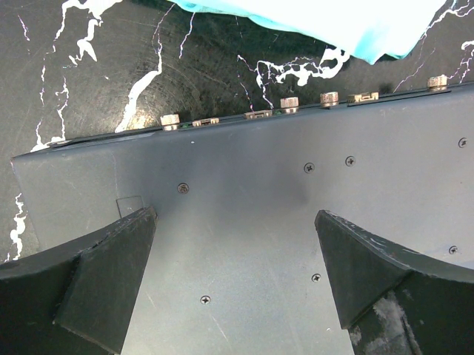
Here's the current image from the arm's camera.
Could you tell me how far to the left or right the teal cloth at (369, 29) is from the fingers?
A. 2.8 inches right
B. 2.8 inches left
A.
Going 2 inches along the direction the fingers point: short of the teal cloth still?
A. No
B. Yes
B.
